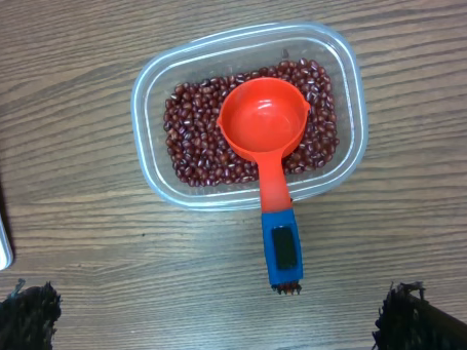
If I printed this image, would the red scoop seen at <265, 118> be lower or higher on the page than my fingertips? higher
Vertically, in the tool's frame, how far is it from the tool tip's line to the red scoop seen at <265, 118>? up by 0.7 cm
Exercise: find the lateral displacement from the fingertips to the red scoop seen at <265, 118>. right by 3.3 cm
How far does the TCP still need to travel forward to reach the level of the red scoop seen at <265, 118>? 19.2 cm
